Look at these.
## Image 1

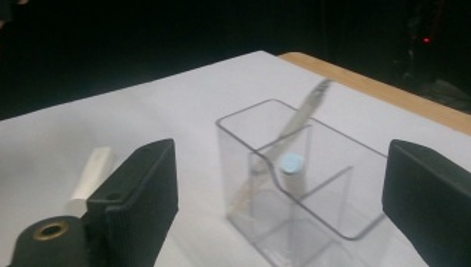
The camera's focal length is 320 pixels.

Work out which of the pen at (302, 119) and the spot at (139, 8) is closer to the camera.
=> The pen at (302, 119).
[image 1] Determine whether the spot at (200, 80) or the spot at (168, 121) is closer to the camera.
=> The spot at (168, 121).
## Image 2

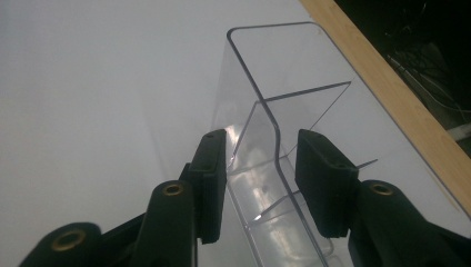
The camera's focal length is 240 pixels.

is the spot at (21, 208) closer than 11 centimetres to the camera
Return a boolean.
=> False
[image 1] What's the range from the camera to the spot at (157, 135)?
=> 41.1 centimetres.
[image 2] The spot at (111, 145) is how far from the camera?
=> 18.4 centimetres.
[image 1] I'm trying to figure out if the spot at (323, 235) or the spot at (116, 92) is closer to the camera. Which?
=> The spot at (323, 235).
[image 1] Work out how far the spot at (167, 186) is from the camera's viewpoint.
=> 9.0 centimetres.
